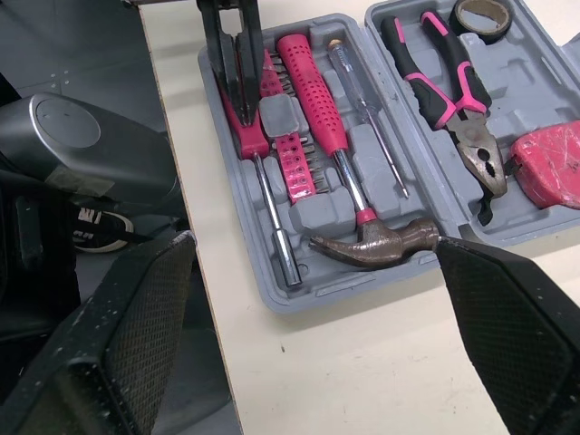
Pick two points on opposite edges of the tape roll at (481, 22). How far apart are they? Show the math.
Actual size ≈ 4.5 cm
Opposite edges: (449, 22), (511, 22)
Size in the image = 511 − 449 = 62 px
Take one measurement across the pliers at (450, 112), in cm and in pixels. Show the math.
Actual size ≈ 4.6 cm
Opposite edges: (429, 124), (487, 94)
Size in the image = √((487 − 429)² + (124 − 94)²) = 65 px
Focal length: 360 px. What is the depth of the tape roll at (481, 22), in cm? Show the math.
Depth = focal length × actual size / size in the image = 360 × 4.5 / 62 = 26.1 cm
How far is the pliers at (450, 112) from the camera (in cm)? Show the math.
Depth = focal length × actual size / size in the image = 360 × 4.6 / 65 = 25.5 cm
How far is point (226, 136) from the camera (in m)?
0.235
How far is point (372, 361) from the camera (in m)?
0.203
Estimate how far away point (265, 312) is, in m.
0.213
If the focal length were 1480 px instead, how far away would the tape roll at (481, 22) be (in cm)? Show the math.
Depth = focal length × actual size / size in the image = 1480 × 4.5 / 62 = 107.4 cm
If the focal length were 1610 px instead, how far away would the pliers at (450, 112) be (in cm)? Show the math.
Depth = focal length × actual size / size in the image = 1610 × 4.6 / 65 = 113.9 cm
